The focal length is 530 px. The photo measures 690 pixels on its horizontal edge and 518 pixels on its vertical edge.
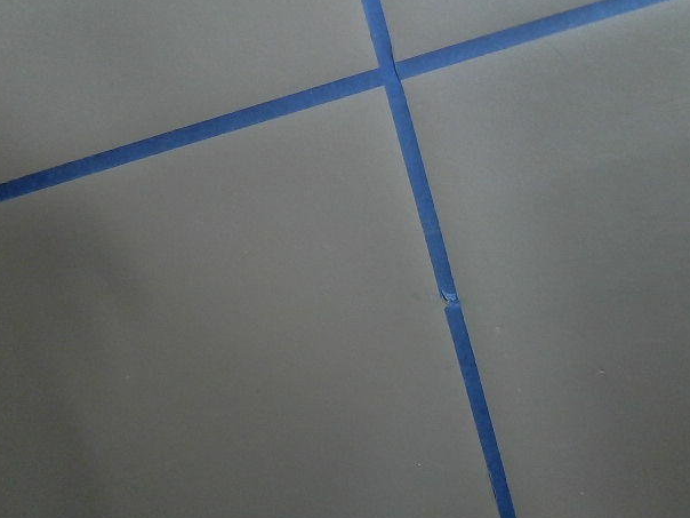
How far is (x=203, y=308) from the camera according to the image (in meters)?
0.32

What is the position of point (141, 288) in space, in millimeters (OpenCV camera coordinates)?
(-123, 18, 322)

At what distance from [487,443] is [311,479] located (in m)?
0.11

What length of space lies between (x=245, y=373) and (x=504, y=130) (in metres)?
0.21

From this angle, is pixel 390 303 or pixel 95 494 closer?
pixel 390 303

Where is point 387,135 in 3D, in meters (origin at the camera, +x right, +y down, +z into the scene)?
(0.025, -0.071, 0.304)

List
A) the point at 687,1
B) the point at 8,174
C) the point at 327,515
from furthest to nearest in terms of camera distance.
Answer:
the point at 327,515 > the point at 8,174 > the point at 687,1

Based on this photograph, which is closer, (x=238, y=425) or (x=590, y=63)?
(x=590, y=63)

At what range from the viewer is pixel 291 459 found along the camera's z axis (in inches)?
13.24

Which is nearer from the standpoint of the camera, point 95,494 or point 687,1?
point 687,1

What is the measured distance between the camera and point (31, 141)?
12.23 inches

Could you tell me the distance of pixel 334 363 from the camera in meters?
0.33

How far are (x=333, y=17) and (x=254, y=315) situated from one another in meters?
0.18

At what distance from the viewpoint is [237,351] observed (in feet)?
1.07

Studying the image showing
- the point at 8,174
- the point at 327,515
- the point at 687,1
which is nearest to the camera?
the point at 687,1

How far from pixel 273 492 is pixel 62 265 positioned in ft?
0.63

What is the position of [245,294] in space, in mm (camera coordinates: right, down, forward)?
(-60, 21, 321)

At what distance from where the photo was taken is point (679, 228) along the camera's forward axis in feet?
1.01

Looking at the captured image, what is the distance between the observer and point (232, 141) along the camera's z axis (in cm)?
30.7

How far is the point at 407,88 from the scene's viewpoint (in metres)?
0.30

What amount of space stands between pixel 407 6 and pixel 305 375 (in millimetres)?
222

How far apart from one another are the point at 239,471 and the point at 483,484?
0.15 metres

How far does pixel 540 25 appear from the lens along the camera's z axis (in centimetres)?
29.3
